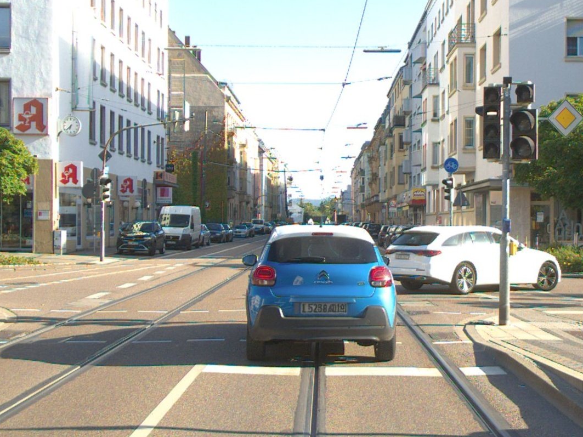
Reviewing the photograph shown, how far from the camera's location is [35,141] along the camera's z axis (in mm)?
39527

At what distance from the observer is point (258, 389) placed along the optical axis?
831cm

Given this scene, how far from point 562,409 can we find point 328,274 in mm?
3004

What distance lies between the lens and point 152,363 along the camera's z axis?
389 inches

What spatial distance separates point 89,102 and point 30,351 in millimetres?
32844

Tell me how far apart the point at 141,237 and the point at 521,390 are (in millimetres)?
35445

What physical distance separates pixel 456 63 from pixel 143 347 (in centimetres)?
4045

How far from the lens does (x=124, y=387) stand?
838 cm

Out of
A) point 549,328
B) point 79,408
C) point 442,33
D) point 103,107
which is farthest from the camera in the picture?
point 442,33

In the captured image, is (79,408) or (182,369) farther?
(182,369)

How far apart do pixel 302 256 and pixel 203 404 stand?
375 centimetres

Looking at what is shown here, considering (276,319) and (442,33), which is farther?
(442,33)

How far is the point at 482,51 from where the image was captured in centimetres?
4589

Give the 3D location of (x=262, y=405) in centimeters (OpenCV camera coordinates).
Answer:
(-24, 152, 755)

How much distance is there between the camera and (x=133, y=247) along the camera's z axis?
139ft

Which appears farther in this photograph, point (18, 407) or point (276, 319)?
point (276, 319)

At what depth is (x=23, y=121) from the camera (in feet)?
129

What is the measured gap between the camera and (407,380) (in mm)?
8675

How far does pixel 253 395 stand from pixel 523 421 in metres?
2.40

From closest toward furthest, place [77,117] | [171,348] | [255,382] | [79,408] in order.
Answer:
1. [79,408]
2. [255,382]
3. [171,348]
4. [77,117]

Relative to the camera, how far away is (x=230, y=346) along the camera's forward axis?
11.0 metres

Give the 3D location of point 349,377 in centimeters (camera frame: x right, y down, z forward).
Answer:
(59, 153, 892)

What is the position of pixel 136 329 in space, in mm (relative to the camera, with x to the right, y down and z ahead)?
(-2266, 1554, 13229)
